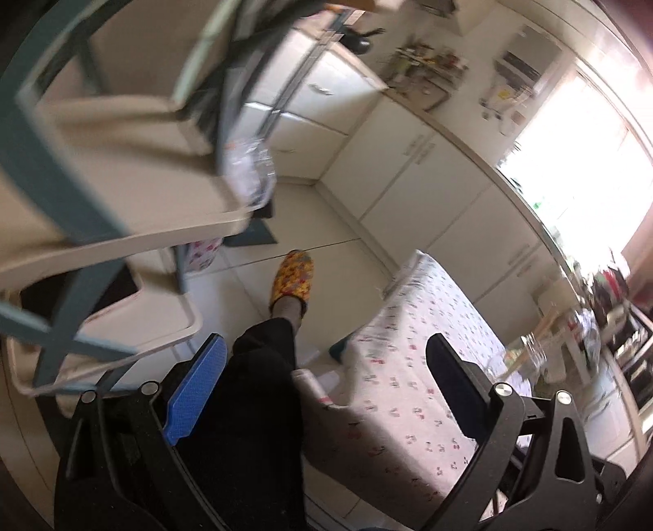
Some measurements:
Q1. From the camera, how far is the spot at x=322, y=198 in millimetres? A rough figure will do. Just the number.
A1. 1509

Q2. From the camera, how far is the spot at x=174, y=184 in millimetres? A rough figure will do. Just the number.
A2. 138

Q3. From the camera, how far is the spot at x=287, y=267 in millimetres? A rough figure will do. Just the number.
A3. 740

Q4. From the camera, how far is the spot at x=283, y=304 in millimetres? A rough figure will do. Just the number.
A4. 670

Q5. From the camera, how far is the spot at x=423, y=306 in millimetres? A rough figure will do. Just the number.
A5. 383

Q6. From the camera, how far is the spot at x=205, y=226 in millimetres? A rough figure will do. Just the number.
A6. 133

